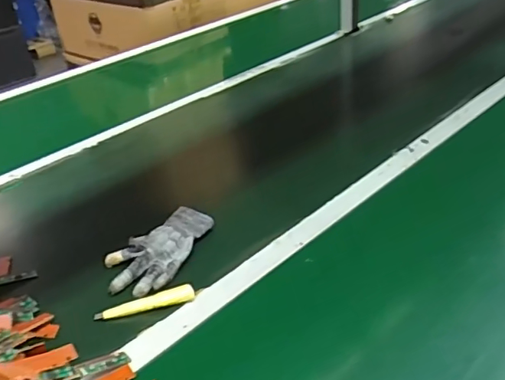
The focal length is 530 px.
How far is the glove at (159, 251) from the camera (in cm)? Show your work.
Edge pixels: (108, 285), (214, 220)
Physical size: about 17.6 cm
Apparent size = sqrt((214 - 108)^2 + (285 - 220)^2) = 124 px
Distance from the camera = focal length * physical size / apparent size = 530 * 17.6 / 124 = 75.2 cm
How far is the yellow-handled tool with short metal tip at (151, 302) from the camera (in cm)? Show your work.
Edge pixels: (94, 316), (194, 290)
Physical size: about 12.9 cm
Apparent size = sqrt((194 - 94)^2 + (316 - 290)^2) = 103 px
Distance from the camera = focal length * physical size / apparent size = 530 * 12.9 / 103 = 66.4 cm
